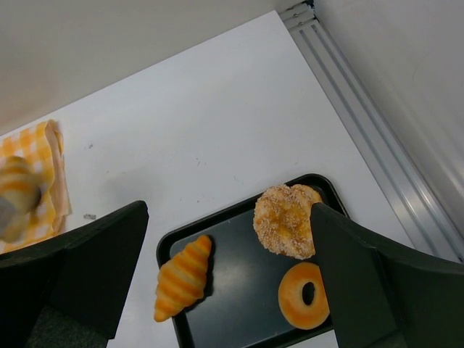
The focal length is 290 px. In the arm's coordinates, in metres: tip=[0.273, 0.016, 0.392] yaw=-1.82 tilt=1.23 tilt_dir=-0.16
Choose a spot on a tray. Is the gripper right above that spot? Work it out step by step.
Tray: at (237, 315)
Where the gripper would land: (283, 252)
Error right in the image ≈ -0.088 m
Error up in the image ≈ -0.098 m
Image right, in the arm's axes = (cos(yaw), sin(yaw)) = (cos(-1.82), sin(-1.82)) = (-0.247, -0.969)
Image up, in the arm's axes = (-sin(yaw), cos(yaw)) = (0.969, -0.247)
Move = error right · image right + error up · image up = -0.088 · (-0.247, -0.969) + (-0.098) · (0.969, -0.247) = (-0.073, 0.109) m
Target = tip + move = (0.273, 0.016) + (-0.073, 0.109) = (0.200, 0.125) m
Length of the move = √((-0.073)² + 0.109²) = 0.131 m
Lined up (within 0.02 m)? 0.131 ≥ 0.02, so no
